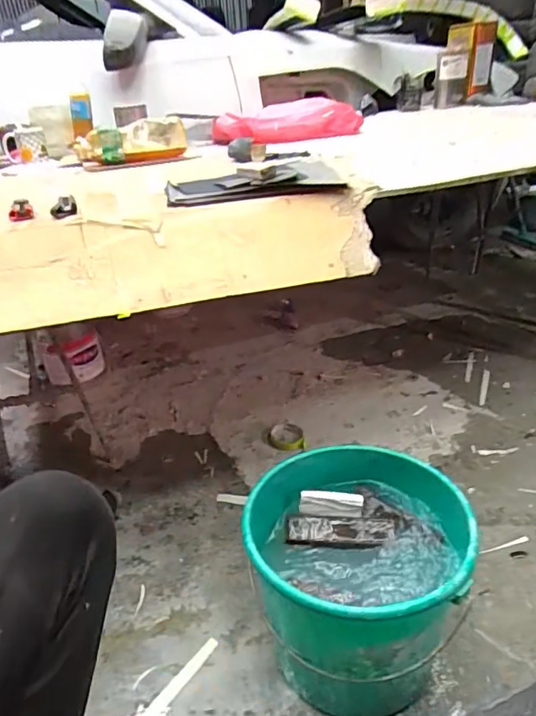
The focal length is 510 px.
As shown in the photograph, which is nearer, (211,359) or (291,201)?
(291,201)

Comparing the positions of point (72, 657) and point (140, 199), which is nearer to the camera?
point (72, 657)

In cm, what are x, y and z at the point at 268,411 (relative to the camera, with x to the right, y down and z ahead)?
(0.0, 13.7, 127.4)

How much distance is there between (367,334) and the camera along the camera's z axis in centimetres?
164.3

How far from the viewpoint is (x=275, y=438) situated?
1.181m

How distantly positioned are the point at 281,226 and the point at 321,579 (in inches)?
20.21

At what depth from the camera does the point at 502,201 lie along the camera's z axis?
2476 mm

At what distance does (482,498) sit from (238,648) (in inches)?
21.48

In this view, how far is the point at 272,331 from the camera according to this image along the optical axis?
1728mm

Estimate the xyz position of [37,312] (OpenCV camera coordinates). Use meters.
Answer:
(-0.296, -0.057, 0.655)

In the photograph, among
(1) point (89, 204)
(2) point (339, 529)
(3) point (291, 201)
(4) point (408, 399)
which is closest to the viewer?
(2) point (339, 529)

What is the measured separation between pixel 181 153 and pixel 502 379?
104.7 centimetres

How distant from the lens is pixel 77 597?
0.416m

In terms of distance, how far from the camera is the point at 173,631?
761 mm

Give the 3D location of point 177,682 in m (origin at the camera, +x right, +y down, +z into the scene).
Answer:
(-0.129, 0.460, 0.688)

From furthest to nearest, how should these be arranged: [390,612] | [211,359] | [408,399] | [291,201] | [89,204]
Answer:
[211,359], [408,399], [89,204], [291,201], [390,612]

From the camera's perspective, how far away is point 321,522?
70.1 cm

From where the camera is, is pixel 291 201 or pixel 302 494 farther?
pixel 291 201

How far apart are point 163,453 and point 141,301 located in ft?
1.796

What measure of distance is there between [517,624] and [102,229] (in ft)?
2.777

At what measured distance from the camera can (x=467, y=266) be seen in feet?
7.284

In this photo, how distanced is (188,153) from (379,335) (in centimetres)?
77.9

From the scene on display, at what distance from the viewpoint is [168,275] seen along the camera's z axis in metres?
0.733
